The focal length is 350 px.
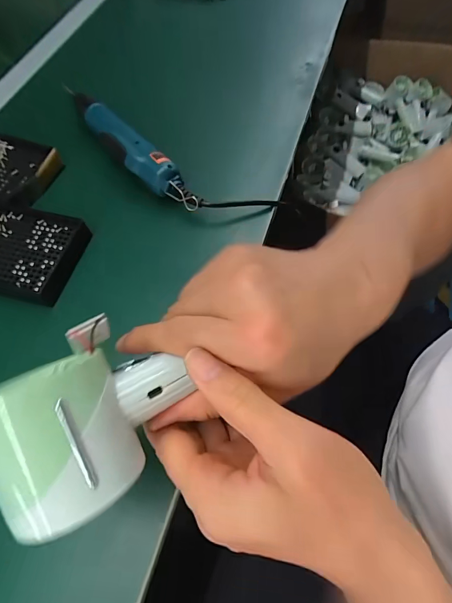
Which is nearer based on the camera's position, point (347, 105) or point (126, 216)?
point (126, 216)

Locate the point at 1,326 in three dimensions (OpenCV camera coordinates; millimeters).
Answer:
(-232, 26, 344)

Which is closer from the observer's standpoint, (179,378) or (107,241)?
(179,378)

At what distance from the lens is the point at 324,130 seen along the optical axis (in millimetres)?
1034

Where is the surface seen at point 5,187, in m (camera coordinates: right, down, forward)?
(-0.240, -0.123, 0.368)

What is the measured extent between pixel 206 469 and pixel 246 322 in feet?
0.242

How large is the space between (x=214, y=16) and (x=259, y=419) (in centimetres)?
79.1

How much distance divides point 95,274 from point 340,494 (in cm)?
29.4

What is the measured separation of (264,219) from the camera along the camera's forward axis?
0.367 meters

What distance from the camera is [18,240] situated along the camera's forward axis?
333 millimetres

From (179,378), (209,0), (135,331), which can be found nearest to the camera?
(179,378)

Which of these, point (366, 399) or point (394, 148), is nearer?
point (366, 399)

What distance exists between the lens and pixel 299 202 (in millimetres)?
816

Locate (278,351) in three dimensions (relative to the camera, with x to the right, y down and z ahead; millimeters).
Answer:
(24, 23, 159)

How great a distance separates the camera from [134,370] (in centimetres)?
17.4

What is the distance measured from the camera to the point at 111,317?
0.353 metres

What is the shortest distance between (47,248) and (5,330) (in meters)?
0.099

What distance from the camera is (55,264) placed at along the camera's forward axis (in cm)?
31.7

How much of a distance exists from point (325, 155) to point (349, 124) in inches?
6.69

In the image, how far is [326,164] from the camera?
99.5 centimetres

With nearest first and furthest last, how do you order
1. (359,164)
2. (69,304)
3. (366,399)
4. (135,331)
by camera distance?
(135,331) → (69,304) → (366,399) → (359,164)

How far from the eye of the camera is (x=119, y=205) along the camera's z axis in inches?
14.27

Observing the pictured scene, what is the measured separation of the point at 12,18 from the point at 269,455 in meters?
1.497
